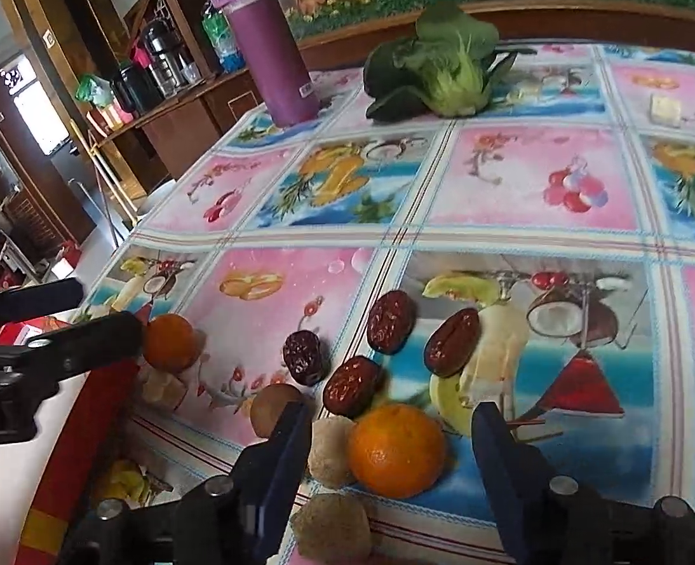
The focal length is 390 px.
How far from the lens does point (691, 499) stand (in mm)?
79

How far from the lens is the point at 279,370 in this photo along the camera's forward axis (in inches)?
7.43

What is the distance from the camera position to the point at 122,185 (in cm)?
189.4

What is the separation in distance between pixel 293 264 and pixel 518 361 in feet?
0.48

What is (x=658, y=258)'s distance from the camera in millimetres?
148

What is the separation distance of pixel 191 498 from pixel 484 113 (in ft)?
1.12

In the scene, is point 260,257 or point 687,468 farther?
point 260,257

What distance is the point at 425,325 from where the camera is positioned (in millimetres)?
176

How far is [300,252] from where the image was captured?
248 millimetres

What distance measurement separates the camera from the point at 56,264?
263.1 cm

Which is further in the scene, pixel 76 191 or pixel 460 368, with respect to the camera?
pixel 76 191

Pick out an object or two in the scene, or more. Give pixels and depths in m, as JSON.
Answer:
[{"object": "purple bottle", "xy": [266, 44], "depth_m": 0.376}, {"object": "orange", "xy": [398, 451], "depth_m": 0.114}, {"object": "small pale block", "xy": [666, 109], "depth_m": 0.209}, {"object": "leafy green vegetable", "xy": [447, 63], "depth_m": 0.277}]

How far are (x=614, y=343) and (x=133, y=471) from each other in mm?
247

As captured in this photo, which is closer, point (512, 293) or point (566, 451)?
point (566, 451)

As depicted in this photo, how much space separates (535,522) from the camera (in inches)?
2.38

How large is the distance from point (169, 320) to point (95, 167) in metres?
2.11

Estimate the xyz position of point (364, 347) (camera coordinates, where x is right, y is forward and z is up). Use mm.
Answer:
(8, 180, -30)

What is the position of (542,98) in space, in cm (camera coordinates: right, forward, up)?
(17.4, 30.2, 17.5)
